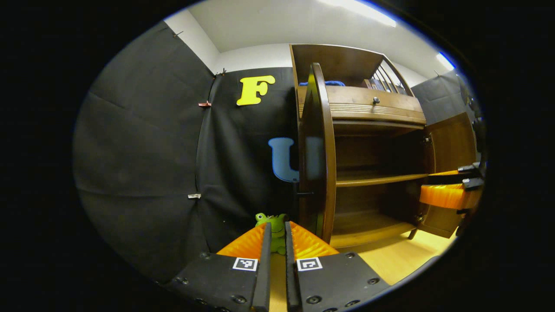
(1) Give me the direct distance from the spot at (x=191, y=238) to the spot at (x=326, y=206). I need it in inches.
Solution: 35.1
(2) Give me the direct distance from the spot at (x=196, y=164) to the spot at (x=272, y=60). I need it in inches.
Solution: 53.1
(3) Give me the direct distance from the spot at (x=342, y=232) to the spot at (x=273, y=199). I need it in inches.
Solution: 19.2
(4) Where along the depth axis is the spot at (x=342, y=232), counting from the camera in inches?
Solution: 19.7
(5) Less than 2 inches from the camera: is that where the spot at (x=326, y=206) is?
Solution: no
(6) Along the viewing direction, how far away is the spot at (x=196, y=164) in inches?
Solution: 31.4
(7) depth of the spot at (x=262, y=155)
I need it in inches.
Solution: 34.3
